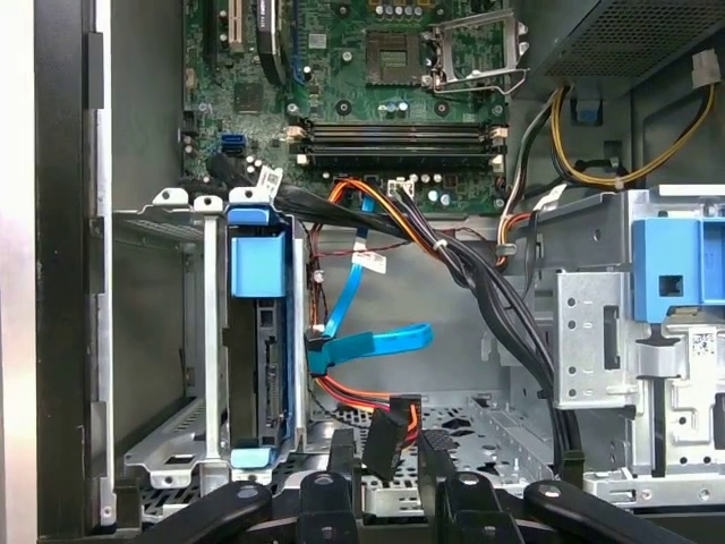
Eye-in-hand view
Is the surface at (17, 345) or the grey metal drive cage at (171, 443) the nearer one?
the surface at (17, 345)
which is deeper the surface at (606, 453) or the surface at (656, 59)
the surface at (656, 59)
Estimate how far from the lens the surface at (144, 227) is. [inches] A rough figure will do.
10 inches
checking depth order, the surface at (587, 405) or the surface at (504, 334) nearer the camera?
the surface at (587, 405)
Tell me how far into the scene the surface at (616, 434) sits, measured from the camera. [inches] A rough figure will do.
8 inches
